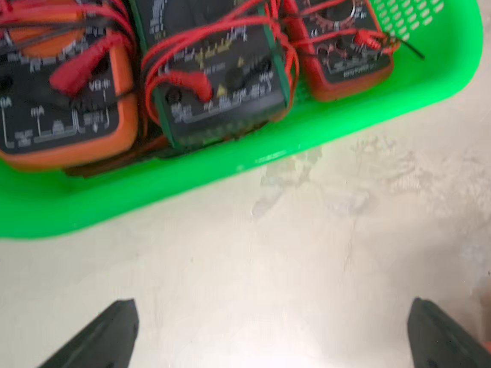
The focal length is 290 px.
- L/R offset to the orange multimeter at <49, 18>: 13 cm left
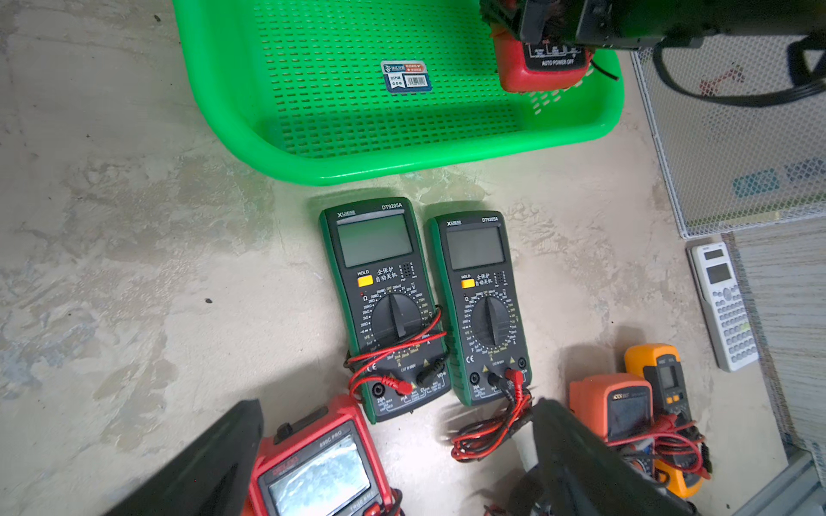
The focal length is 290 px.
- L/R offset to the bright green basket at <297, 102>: 10 cm left
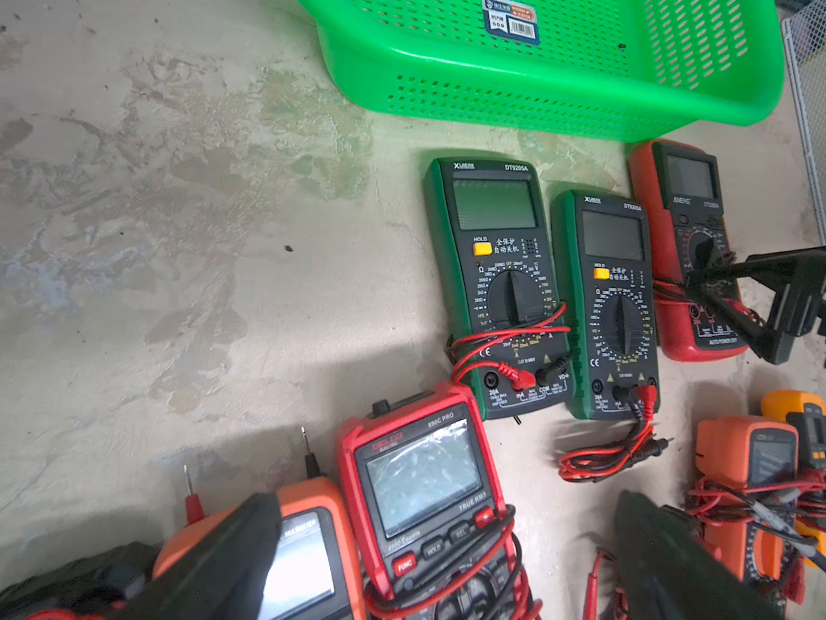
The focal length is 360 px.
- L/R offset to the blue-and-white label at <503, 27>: 4 cm right
